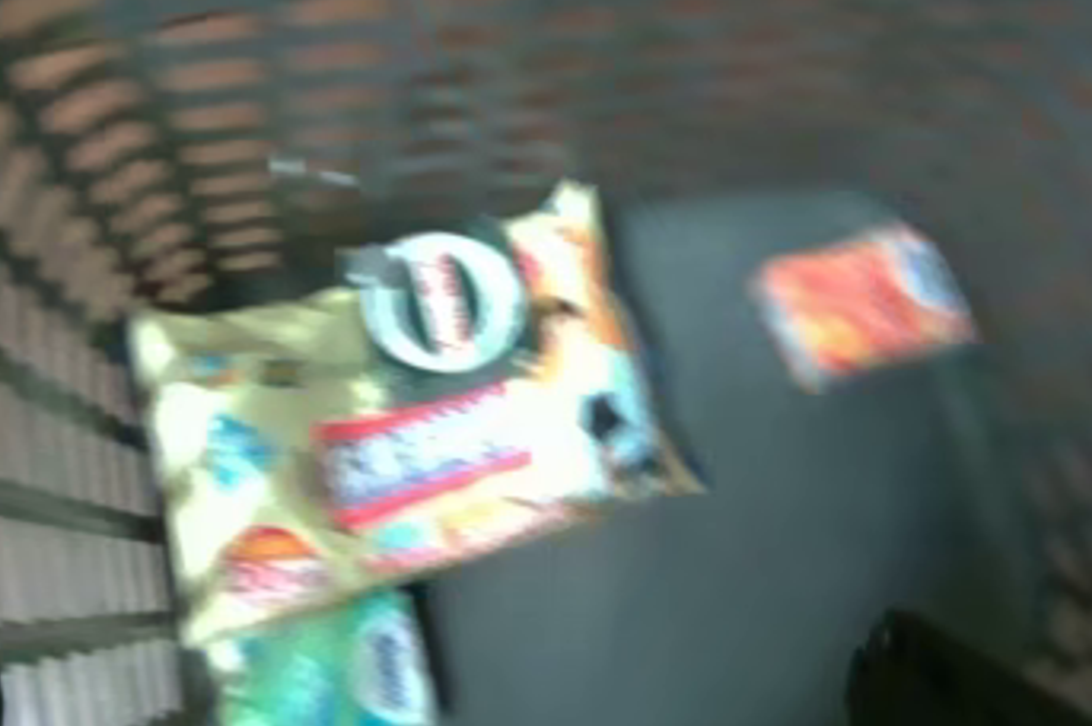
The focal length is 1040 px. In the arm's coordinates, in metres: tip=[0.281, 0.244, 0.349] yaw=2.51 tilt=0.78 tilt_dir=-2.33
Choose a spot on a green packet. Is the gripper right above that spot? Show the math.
Green packet: pixel (323, 676)
Where the gripper would land: (310, 650)
Gap right in the image ≈ 0.005 m
Gap up in the image ≈ -0.009 m
Image right, in the arm's axes = (cos(yaw), sin(yaw)) = (cos(2.51), sin(2.51)) = (-0.807, 0.590)
Image up, in the arm's axes = (-sin(yaw), cos(yaw)) = (-0.590, -0.807)
Move = gap right · image right + gap up · image up = 0.005 · (-0.807, 0.590) + (-0.009) · (-0.590, -0.807) = (0.001, 0.010) m
Target = tip + move = (0.281, 0.244) + (0.001, 0.010) = (0.282, 0.254) m
Distance to move = √(0.001² + 0.010²) = 0.010 m
Lined up (within 0.02 m)? 0.010 < 0.02, so yes
